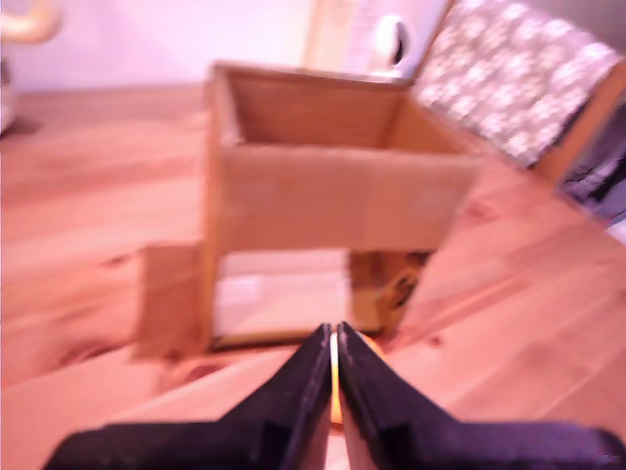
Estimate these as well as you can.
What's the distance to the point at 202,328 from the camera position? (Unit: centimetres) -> about 33.8 centimetres
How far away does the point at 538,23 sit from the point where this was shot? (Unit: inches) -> about 25.7 inches
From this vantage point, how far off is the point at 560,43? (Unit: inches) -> about 25.0 inches
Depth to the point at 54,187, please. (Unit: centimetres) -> about 43.0 centimetres
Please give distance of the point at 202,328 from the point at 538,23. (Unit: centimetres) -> about 64.8 centimetres
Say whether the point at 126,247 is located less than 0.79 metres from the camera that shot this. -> yes
